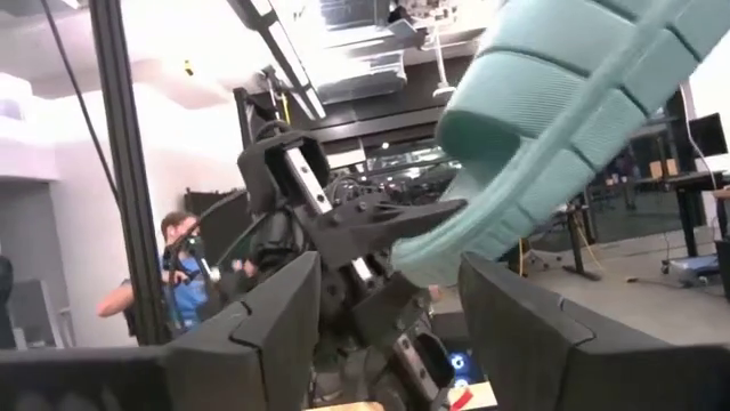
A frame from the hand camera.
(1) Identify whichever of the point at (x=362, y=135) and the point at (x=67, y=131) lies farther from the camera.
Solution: point at (x=362, y=135)
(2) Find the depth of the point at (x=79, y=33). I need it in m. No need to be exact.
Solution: 2.9
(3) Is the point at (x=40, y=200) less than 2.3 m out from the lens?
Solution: No.
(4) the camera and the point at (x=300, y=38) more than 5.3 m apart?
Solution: No.
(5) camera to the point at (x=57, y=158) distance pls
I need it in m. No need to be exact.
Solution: 3.6
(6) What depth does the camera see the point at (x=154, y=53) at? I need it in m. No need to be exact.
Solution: 3.3
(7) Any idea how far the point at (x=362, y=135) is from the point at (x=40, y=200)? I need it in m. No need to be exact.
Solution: 3.4
